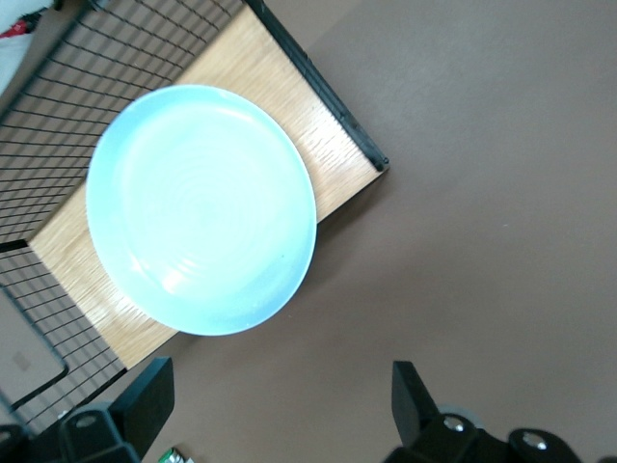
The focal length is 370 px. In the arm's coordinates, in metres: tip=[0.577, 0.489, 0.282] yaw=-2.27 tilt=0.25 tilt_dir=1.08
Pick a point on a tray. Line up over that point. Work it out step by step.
Tray: pixel (333, 164)
Going straight down, the gripper lands at: (359, 243)
Error right in the image ≈ -0.002 m
Error up in the image ≈ 0.090 m
Image right, in the arm's axes = (cos(yaw), sin(yaw)) = (cos(-2.27), sin(-2.27)) = (-0.644, -0.765)
Image up, in the arm's axes = (-sin(yaw), cos(yaw)) = (0.765, -0.644)
Move = error right × image right + error up × image up = -0.002 × (-0.644, -0.765) + 0.090 × (0.765, -0.644) = (0.070, -0.056) m
Target = tip + move = (0.577, 0.489) + (0.070, -0.056) = (0.647, 0.433) m
Distance to move = √(0.070² + (-0.056)²) = 0.090 m
Already lined up (within 0.02 m)? 0.090 ≥ 0.02, so no
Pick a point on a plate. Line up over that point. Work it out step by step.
Plate: pixel (201, 206)
Going straight down, the gripper lands at: (359, 243)
Error right in the image ≈ -0.109 m
Error up in the image ≈ 0.057 m
Image right, in the arm's axes = (cos(yaw), sin(yaw)) = (cos(-2.27), sin(-2.27)) = (-0.644, -0.765)
Image up, in the arm's axes = (-sin(yaw), cos(yaw)) = (0.765, -0.644)
Move = error right × image right + error up × image up = -0.109 × (-0.644, -0.765) + 0.057 × (0.765, -0.644) = (0.114, 0.047) m
Target = tip + move = (0.577, 0.489) + (0.114, 0.047) = (0.691, 0.536) m
Distance to move = √(0.114² + 0.047²) = 0.123 m
Already lined up (within 0.02 m)? 0.123 ≥ 0.02, so no
